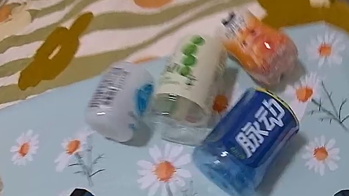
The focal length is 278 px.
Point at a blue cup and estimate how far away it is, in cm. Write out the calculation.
Pixel: (249, 143)
Endpoints: (219, 119), (273, 162)
Span in the image = sqrt((273 - 219)^2 + (162 - 119)^2) = 69 px
Real span: about 6.0 cm
Depth = focal length * real span / span in the image = 278 * 6.0 / 69 = 24.2 cm
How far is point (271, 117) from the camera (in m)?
0.233
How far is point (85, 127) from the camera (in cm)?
33.8
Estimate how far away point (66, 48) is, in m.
0.703
